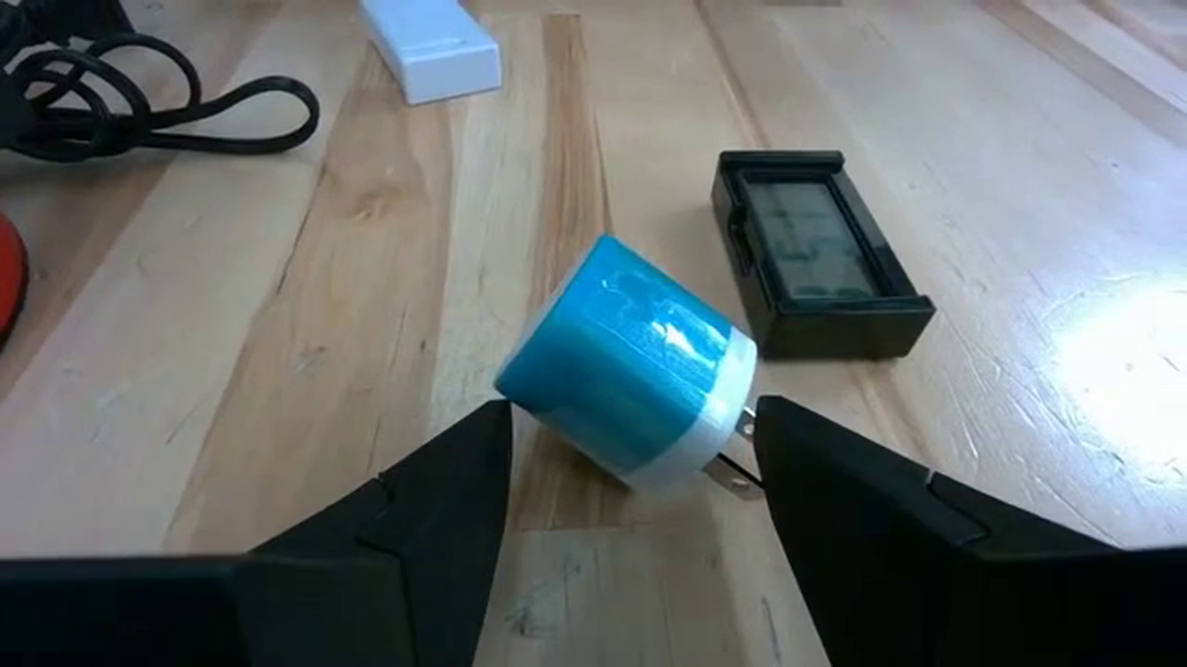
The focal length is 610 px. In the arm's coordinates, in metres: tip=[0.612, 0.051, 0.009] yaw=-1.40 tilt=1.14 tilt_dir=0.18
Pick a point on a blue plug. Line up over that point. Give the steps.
Blue plug: pixel (627, 386)
Where the gripper would land: (651, 432)
Error right in the image ≈ -0.005 m
Error up in the image ≈ -0.005 m, after correcting for the viewing angle (in raw pixels, the point is above the landing spot)
Image right, in the arm's axes = (cos(yaw), sin(yaw)) = (cos(-1.40), sin(-1.40)) = (0.170, -0.985)
Image up, in the arm's axes = (-sin(yaw), cos(yaw)) = (0.985, 0.170)
Move = error right · image right + error up · image up = -0.005 · (0.170, -0.985) + (-0.005) · (0.985, 0.170) = (-0.006, 0.004) m
Target = tip + move = (0.612, 0.051) + (-0.006, 0.004) = (0.606, 0.055) m
Length of the move = √((-0.006)² + 0.004²) = 0.007 m
Lined up before moving (within 0.02 m)? 0.007 < 0.02, so yes
